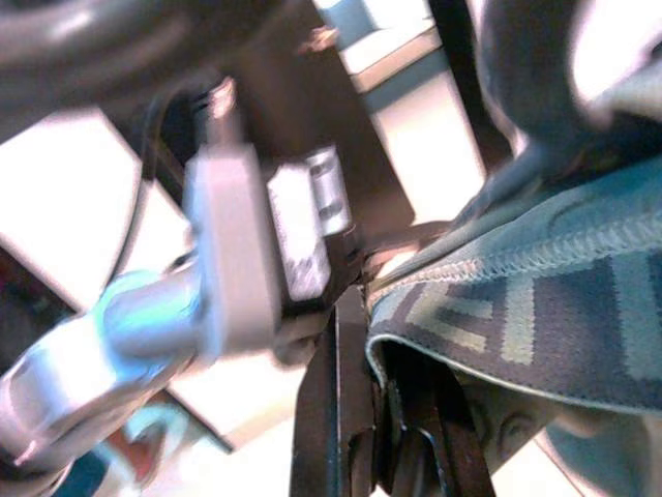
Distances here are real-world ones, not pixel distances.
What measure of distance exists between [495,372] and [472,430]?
12mm

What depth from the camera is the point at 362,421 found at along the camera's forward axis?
68 mm

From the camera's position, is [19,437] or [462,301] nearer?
[462,301]

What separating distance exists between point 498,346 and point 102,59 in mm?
188

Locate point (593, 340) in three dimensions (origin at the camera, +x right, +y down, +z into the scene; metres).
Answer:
(0.040, 0.015, 0.063)

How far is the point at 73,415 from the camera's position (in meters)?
0.236

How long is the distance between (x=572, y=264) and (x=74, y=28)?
19.6 centimetres

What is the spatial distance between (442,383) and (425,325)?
0.011 m

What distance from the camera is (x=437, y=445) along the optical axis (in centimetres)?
6.4

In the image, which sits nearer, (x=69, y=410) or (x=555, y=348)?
(x=555, y=348)

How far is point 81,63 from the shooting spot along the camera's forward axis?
0.578 ft

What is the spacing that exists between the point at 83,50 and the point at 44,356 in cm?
16.6

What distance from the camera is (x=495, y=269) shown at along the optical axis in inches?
2.99

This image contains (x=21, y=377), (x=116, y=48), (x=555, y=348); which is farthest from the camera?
(x=21, y=377)

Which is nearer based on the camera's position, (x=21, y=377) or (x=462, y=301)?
(x=462, y=301)

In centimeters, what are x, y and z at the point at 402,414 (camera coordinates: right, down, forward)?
(1.2, 2.9, 6.9)

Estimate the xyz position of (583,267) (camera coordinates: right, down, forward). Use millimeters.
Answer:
(38, 4, 63)

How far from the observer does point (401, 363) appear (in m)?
0.075

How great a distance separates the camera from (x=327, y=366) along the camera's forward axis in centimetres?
7.7

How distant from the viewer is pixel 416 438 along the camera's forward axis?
6.7cm

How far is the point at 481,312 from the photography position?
6.8cm

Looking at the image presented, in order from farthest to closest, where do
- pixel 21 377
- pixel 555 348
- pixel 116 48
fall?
pixel 21 377
pixel 116 48
pixel 555 348
